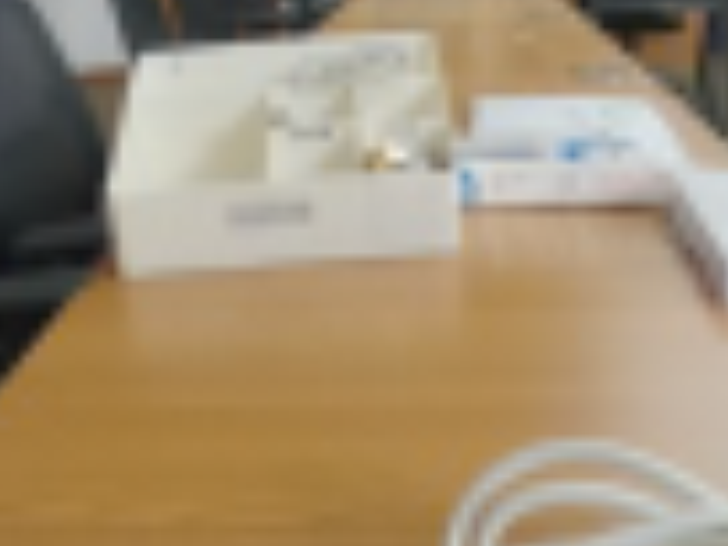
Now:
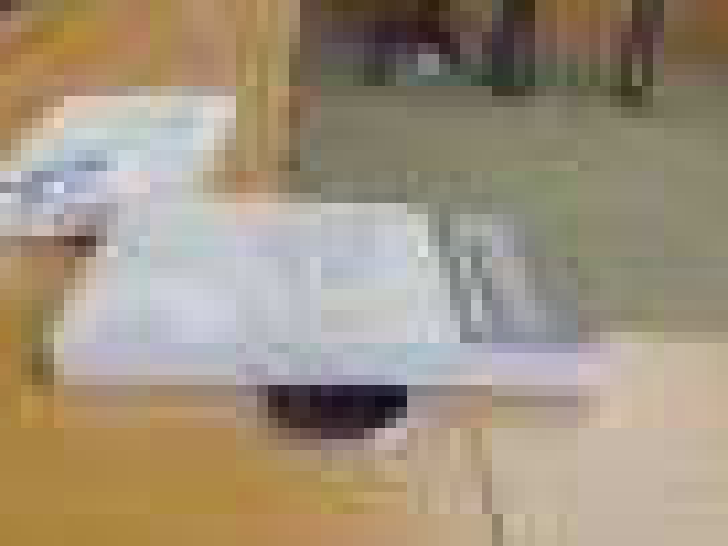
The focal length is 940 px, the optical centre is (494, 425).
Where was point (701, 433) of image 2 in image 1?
out of view
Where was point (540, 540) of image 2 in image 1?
out of view
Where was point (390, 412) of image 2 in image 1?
out of view
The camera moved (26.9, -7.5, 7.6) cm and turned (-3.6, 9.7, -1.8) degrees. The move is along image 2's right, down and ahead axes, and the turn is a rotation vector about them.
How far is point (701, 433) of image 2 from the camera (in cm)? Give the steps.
Match in image 1: out of view, so can't triangulate
Depth by eye: about 47.9 cm
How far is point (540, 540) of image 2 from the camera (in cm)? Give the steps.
Match in image 1: out of view, so can't triangulate
Depth by eye: about 39.5 cm
